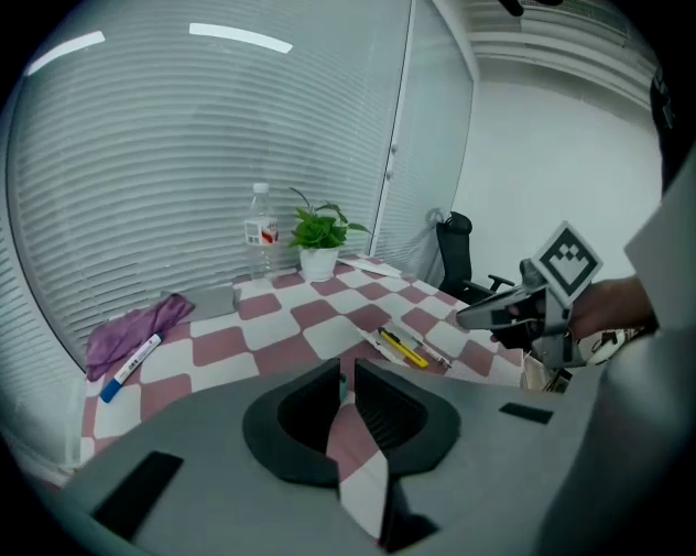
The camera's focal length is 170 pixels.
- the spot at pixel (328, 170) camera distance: 44.9 centimeters
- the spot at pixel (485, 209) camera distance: 116.4 centimeters
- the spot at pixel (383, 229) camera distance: 75.0 centimeters
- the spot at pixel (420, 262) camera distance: 130.3 centimeters
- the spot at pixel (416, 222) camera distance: 96.7 centimeters
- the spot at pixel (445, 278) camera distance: 119.8 centimeters
